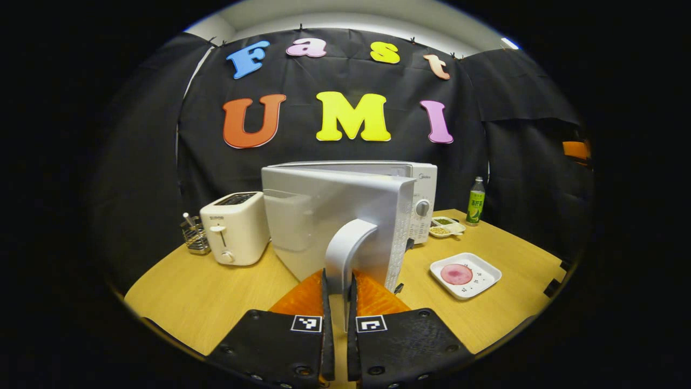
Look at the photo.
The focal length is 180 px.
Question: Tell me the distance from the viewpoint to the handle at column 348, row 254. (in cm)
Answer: 10.6 cm

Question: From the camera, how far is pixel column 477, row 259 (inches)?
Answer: 11.5 in

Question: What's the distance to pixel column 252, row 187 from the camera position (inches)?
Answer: 26.5 in

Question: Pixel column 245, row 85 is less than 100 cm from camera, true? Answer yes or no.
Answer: Yes

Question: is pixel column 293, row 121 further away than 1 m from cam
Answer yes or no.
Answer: No

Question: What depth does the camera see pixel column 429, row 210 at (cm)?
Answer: 37.9 cm

